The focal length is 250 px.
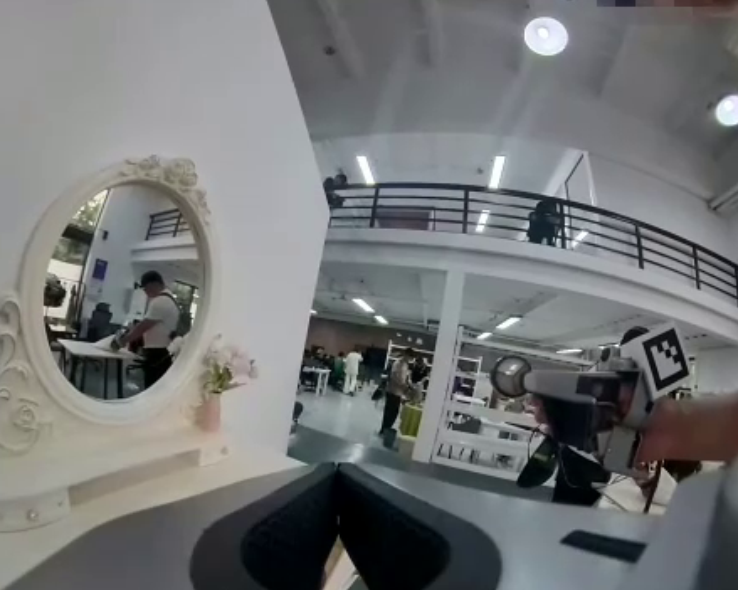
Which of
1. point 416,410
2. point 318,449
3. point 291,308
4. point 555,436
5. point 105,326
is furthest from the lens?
point 416,410

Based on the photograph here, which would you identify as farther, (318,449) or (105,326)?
(318,449)

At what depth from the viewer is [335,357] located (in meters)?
5.00

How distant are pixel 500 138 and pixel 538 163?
79.0 centimetres

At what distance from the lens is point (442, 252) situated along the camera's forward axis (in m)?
3.20

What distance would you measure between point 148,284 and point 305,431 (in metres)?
3.18

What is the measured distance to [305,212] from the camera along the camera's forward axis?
1.29 metres

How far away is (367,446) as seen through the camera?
304.3cm

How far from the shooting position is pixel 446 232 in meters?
3.21

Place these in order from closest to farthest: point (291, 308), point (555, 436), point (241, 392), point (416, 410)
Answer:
point (555, 436) < point (241, 392) < point (291, 308) < point (416, 410)

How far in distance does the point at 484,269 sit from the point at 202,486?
3.29m

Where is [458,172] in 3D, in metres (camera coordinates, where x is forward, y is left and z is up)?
(4.419, -1.602, 2.215)

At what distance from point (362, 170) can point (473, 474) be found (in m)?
5.29

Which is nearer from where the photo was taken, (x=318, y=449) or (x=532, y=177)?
(x=318, y=449)

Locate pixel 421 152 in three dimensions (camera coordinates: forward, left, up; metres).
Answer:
(4.293, -0.932, 2.503)

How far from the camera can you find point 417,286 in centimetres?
425.6

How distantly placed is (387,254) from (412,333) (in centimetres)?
206.9

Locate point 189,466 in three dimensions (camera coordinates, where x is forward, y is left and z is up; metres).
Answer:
(0.513, 0.512, -0.479)

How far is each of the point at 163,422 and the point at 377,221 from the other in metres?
3.52

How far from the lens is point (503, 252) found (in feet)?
9.87

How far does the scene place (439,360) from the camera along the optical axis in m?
2.91

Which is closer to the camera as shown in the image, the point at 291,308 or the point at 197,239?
the point at 197,239

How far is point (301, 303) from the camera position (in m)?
1.34
